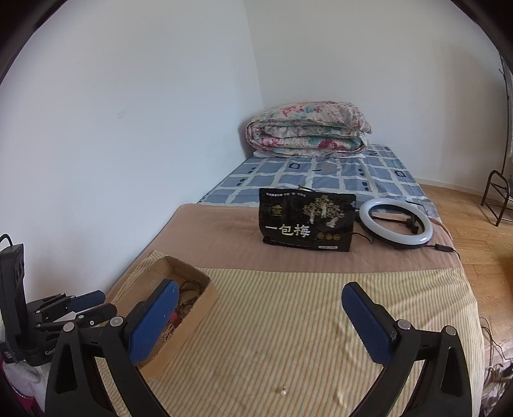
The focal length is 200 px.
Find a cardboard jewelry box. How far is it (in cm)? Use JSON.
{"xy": [172, 268], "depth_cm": 46.7}
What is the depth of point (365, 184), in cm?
75.3
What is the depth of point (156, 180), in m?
0.62
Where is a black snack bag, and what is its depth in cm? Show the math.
Position in the image: (301, 219)
Edges: (259, 215), (353, 223)
Apparent size = √((353 - 259)² + (223 - 215)²) = 94 px
Physical size ≈ 23.1 cm
Distance from the camera = focal length · physical size / apparent size = 200 · 23.1 / 94 = 49.1 cm
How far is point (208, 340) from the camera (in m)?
0.32
